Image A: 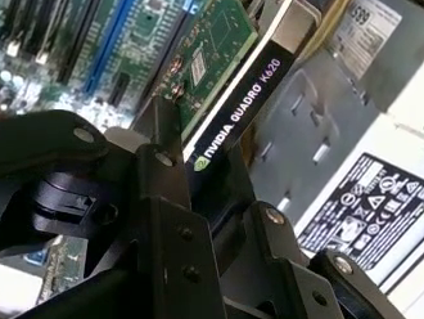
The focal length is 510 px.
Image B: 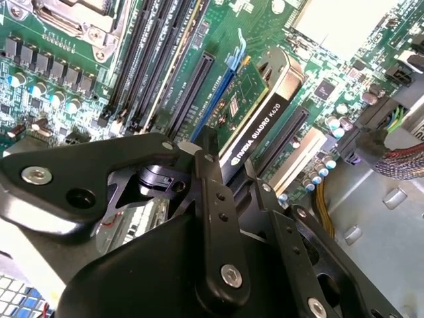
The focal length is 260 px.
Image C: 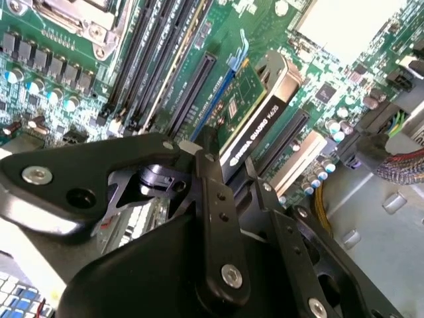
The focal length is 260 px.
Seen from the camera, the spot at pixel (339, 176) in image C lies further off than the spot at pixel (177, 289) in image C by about 0.159 meters.
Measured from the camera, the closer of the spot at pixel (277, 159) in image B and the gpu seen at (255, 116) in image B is the gpu seen at (255, 116) in image B.
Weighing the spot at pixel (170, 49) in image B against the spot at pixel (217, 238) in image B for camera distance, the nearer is the spot at pixel (217, 238) in image B.
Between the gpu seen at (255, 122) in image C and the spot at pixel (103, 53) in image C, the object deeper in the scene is the spot at pixel (103, 53) in image C.
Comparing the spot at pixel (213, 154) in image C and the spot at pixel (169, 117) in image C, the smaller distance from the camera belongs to the spot at pixel (213, 154) in image C.
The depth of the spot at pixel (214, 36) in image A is 0.149 meters.
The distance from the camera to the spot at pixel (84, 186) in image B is 0.070 meters.
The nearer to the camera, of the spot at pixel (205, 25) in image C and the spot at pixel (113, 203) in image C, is the spot at pixel (113, 203) in image C.
